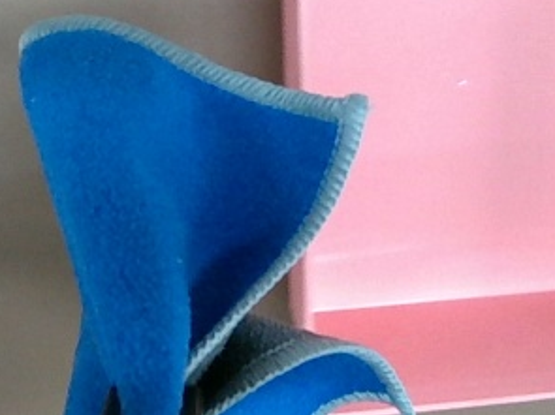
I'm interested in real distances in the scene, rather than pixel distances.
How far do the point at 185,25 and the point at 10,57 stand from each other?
10.6cm

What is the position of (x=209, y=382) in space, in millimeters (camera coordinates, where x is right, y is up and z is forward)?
(-17, -42, 177)

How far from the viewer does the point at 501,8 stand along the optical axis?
1.465 feet

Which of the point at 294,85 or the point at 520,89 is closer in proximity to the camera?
the point at 294,85

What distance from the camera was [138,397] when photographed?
14.8cm

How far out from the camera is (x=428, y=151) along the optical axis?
47.6cm

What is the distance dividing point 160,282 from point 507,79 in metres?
0.361

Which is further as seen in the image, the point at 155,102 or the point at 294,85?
the point at 294,85

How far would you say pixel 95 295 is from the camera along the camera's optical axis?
6.19 inches

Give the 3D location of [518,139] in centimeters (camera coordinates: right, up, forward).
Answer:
(15.4, 4.4, 48.3)

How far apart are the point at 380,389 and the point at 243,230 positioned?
0.212ft

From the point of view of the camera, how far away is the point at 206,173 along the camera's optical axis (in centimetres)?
18.5

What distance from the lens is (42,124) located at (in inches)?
6.67

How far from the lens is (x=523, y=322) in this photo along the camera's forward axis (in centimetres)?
49.6

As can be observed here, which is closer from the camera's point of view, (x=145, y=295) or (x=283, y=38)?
(x=145, y=295)

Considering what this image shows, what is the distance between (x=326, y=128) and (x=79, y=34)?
6.7 cm

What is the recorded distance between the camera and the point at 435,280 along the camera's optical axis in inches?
20.23

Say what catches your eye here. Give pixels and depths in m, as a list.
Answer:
- royal-blue soft cloth (164, 248): 0.165 m
